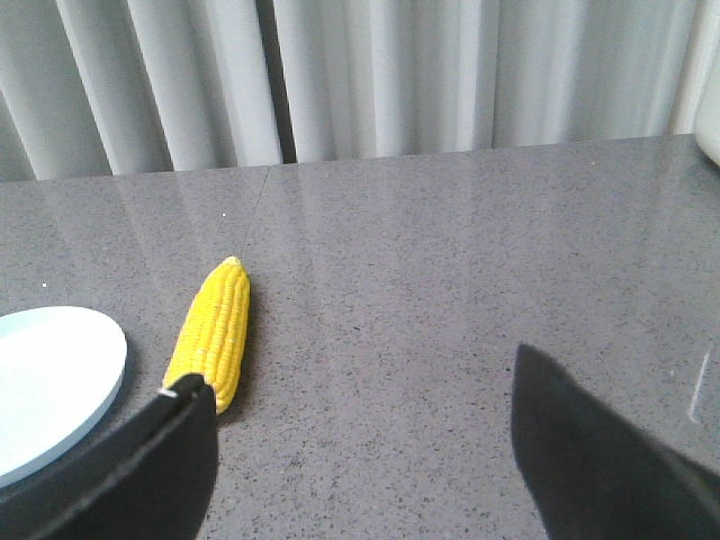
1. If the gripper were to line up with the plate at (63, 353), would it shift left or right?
For the plate at (63, 353), it's left.
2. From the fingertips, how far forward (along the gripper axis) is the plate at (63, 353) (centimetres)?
30.5 centimetres more.
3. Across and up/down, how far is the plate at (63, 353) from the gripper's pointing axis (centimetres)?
Move the gripper 24.8 centimetres to the left and 16.6 centimetres down.
